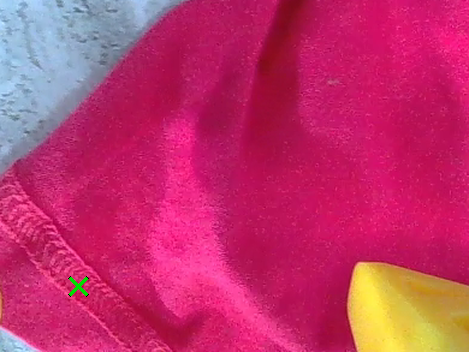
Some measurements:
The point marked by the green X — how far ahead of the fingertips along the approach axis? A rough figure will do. Approximately 2 cm
